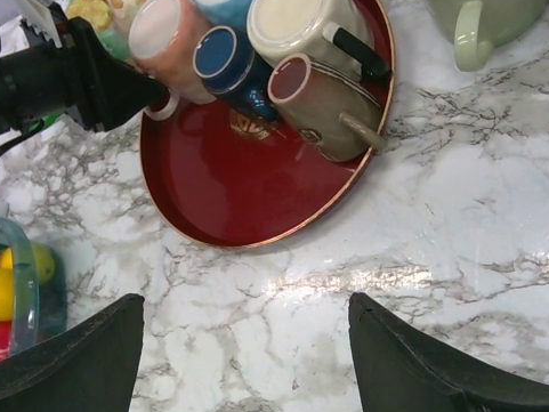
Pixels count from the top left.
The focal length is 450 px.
Query: Plotting raw top-origin pixel (x, y) centers on a standard y-up chart, which point sits nearer the chart's top, the brown mug at x=320, y=101 or the pink mug at x=170, y=26?
Result: the brown mug
Query: If a detector's box for the dark blue mug at x=233, y=72 landed squarely on the brown mug at x=320, y=101, is the box displaced to the right or left of where it belongs?
Result: right
Query: If a crop box centered on the brown mug at x=320, y=101 were slid until it was centered on the pink mug at x=170, y=26, would it slide left or right?
Result: left
Query: If the gripper and the pink mug at x=170, y=26 were listed in the camera's left-to-right order, would the pink mug at x=170, y=26 come last?
Result: no
Query: Cutting away the image from the top down, is the brown mug at x=320, y=101 gone before the pink mug at x=170, y=26?
Result: no
